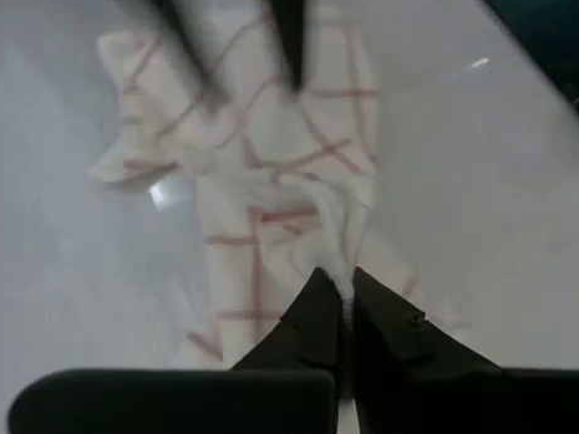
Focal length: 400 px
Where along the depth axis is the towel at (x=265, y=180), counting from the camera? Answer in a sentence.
That's 12.5 inches.
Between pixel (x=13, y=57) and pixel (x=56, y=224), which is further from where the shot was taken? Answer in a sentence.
Pixel (x=13, y=57) is farther.
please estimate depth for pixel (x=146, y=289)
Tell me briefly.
11.9 inches.
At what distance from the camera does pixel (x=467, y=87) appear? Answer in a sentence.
It's about 14.1 inches away.
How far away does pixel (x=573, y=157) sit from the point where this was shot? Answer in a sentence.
It's about 13.0 inches away.
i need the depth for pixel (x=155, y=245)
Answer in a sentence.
The camera is 12.4 inches from pixel (x=155, y=245).
